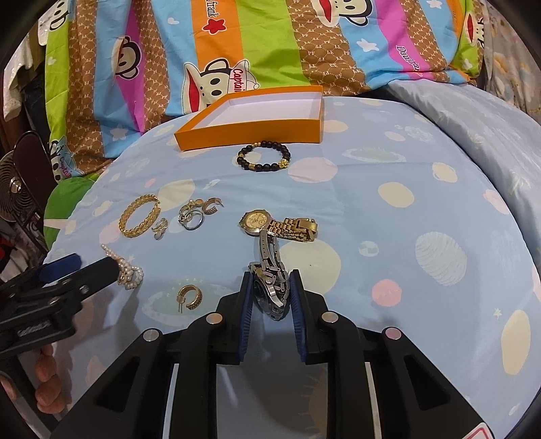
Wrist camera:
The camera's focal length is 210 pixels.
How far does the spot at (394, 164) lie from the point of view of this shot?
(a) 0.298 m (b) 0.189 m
b

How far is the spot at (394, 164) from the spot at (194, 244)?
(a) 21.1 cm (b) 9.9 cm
a

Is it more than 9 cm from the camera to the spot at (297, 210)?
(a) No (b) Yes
b

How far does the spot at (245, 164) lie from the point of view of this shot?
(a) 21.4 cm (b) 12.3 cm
a

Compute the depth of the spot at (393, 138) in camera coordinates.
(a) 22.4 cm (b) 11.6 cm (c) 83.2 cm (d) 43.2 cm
a

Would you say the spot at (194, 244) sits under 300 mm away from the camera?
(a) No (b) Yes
b

